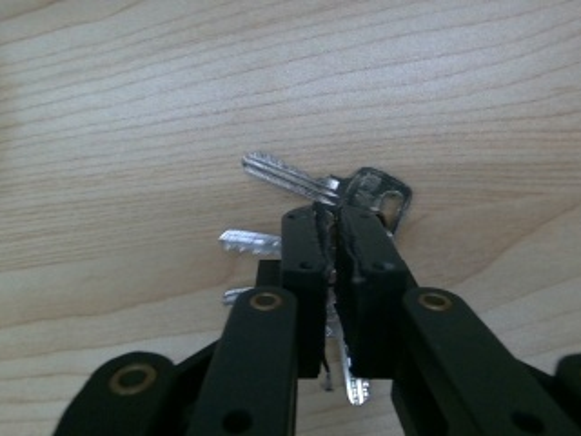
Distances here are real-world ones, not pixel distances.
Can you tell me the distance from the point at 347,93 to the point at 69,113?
88mm

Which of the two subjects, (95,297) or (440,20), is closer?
(440,20)

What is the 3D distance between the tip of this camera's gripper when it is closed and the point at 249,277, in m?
0.03

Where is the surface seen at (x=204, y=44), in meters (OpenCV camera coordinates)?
(-0.026, -0.053, 0.120)

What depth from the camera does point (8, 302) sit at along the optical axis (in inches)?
5.39

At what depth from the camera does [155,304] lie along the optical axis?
13.2 centimetres

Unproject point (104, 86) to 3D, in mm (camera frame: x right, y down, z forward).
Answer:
(-59, -42, 124)

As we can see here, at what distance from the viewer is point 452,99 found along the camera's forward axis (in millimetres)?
116

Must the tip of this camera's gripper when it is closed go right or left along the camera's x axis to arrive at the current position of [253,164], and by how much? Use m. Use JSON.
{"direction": "left", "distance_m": 0.022}

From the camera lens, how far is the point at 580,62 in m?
0.11

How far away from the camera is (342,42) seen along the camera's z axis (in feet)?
0.38

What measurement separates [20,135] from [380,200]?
11.8 centimetres

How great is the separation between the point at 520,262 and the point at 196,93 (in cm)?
11.2

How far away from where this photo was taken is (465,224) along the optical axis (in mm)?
120

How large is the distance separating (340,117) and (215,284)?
0.218ft

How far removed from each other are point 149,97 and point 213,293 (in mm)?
66

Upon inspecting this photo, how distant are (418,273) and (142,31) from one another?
11.4 centimetres

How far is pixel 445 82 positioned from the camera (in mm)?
115

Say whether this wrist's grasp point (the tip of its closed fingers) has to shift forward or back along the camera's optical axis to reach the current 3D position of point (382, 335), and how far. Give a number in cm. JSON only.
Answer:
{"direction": "back", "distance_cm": 3.6}

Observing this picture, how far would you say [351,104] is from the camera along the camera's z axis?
0.389 ft

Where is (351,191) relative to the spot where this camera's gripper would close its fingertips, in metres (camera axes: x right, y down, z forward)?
(0.007, -0.014, 0.002)

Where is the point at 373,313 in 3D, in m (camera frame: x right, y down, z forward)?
(0.016, 0.018, 0.075)

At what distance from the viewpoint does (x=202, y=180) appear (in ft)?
0.41
